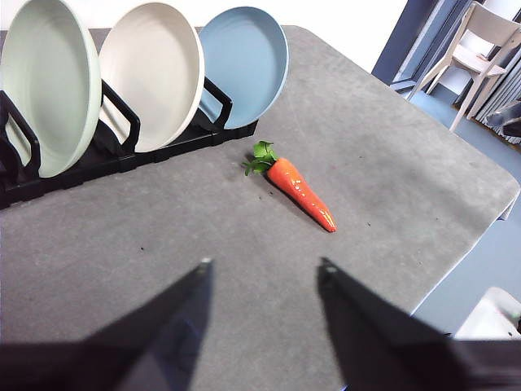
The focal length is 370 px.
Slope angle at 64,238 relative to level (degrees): 0
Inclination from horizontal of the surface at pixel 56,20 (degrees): 89
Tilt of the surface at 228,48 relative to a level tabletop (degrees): 59
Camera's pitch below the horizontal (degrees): 42
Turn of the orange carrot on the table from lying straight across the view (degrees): 48
